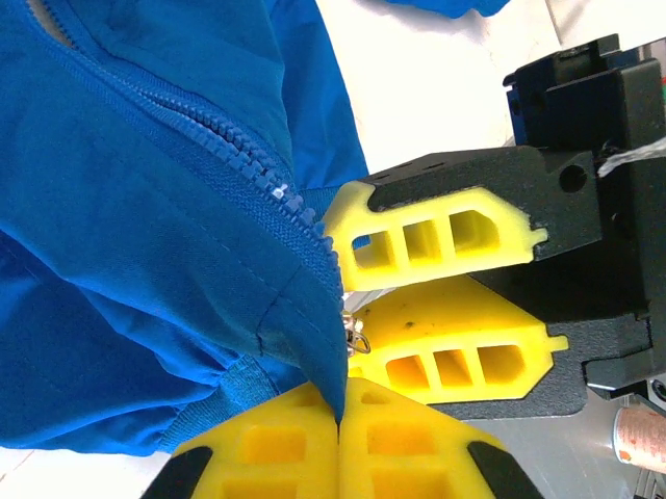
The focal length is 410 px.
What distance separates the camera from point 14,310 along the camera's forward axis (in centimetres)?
16.4

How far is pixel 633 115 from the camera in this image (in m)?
0.086

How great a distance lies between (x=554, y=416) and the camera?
103 mm

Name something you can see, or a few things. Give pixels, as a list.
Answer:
- zipper teeth (227, 137)

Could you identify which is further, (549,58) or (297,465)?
(549,58)

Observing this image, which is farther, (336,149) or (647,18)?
(647,18)

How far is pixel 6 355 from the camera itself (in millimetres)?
161

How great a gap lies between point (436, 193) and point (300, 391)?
0.170ft

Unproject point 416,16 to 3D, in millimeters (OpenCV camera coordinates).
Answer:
(77, -215, 374)

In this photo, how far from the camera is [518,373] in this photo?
0.100 metres

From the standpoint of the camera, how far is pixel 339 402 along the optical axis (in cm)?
7.5

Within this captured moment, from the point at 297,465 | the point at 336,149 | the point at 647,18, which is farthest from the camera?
the point at 647,18

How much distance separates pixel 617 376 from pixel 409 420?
0.061 meters

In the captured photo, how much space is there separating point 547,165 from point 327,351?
6.4 cm

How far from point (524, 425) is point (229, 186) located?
44.5 cm

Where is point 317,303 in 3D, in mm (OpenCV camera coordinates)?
(-3, 11, 87)

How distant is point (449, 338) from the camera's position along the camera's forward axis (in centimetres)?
10.2

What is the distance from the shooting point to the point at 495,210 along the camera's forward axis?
91 millimetres
